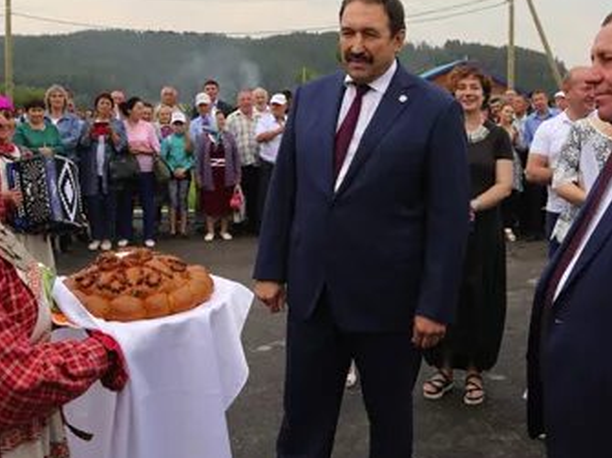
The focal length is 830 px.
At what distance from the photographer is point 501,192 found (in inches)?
202

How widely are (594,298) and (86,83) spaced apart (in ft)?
232

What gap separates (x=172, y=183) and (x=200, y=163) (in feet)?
1.87

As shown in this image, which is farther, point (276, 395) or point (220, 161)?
point (220, 161)

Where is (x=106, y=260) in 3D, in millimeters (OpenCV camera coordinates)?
(-723, 112, 3030)

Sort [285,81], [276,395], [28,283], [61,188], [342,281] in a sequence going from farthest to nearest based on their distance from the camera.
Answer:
[285,81] > [61,188] > [276,395] > [342,281] > [28,283]

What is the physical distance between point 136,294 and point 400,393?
132 cm

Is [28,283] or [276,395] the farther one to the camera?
[276,395]

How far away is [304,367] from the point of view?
11.4 ft

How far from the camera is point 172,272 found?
2875mm

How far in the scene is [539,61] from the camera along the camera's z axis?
247 feet

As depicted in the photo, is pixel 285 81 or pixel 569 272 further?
pixel 285 81

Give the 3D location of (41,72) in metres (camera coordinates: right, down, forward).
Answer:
(-23.20, -13.76, 72.50)

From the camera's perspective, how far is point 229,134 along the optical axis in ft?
39.4

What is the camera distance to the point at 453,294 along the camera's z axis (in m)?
3.30

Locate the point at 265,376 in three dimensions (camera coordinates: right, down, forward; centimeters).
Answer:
(-28, 102, 581)

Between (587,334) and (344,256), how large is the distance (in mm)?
1270

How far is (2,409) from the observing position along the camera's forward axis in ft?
5.97

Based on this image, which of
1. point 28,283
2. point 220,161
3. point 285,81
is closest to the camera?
point 28,283

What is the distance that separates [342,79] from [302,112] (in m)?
0.22

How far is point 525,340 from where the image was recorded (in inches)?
264

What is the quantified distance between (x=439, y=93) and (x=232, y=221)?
942 cm

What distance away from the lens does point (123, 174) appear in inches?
441
